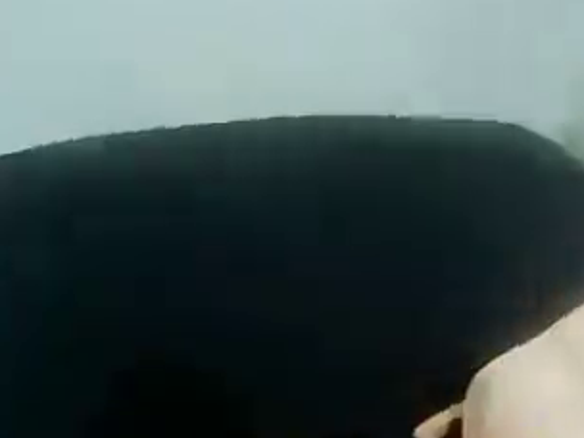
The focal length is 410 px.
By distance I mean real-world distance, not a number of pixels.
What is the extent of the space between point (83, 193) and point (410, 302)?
0.29 meters

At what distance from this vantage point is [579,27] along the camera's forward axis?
551 mm

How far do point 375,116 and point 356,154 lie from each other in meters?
0.14

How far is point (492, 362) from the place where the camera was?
0.21m

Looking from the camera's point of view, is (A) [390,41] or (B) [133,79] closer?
(B) [133,79]

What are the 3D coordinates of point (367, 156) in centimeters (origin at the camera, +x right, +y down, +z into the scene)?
(8.0, -6.8, 43.3)

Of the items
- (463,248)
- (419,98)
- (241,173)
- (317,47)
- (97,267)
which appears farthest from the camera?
(419,98)

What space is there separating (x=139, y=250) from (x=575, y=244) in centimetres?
39.2

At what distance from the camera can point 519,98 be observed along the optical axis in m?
0.63

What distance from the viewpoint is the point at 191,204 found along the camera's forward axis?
330 mm

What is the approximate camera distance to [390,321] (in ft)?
0.77

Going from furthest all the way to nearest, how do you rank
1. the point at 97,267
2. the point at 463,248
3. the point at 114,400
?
the point at 463,248, the point at 97,267, the point at 114,400

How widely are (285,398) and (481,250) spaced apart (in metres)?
0.21

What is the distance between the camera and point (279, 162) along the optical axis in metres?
0.40

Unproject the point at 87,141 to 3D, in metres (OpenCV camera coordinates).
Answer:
(-0.243, -0.096, 0.429)

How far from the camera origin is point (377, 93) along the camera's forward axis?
0.56 meters

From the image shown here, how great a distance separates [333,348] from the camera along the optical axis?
0.709 feet

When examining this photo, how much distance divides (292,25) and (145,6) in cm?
17.9

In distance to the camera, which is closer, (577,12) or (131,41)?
(131,41)

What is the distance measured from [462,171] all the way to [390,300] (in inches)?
9.65

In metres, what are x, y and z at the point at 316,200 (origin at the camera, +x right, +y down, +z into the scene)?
(0.020, -0.015, 0.347)

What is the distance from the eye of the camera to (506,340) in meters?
0.23

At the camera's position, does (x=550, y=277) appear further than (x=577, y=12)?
No
